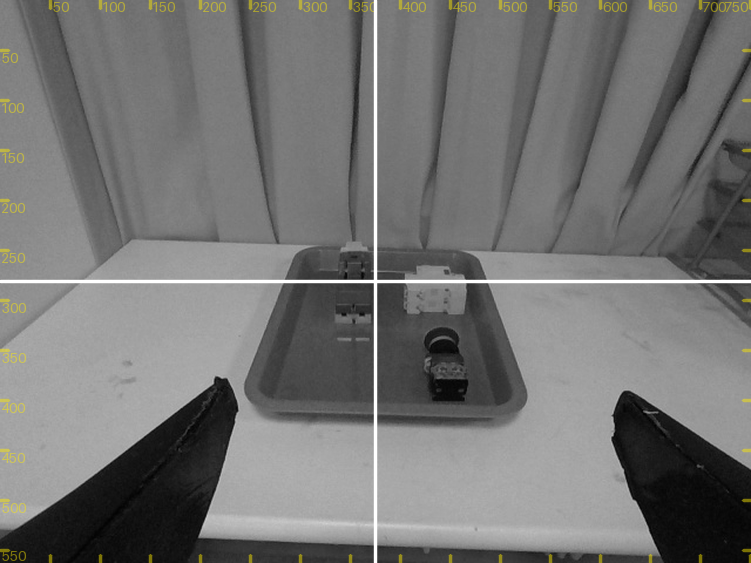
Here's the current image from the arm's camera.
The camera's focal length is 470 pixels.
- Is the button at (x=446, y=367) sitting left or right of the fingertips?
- Right.
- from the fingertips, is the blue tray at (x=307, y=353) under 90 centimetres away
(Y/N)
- Y.
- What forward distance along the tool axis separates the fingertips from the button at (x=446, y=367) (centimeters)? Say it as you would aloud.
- Twenty-eight centimetres.
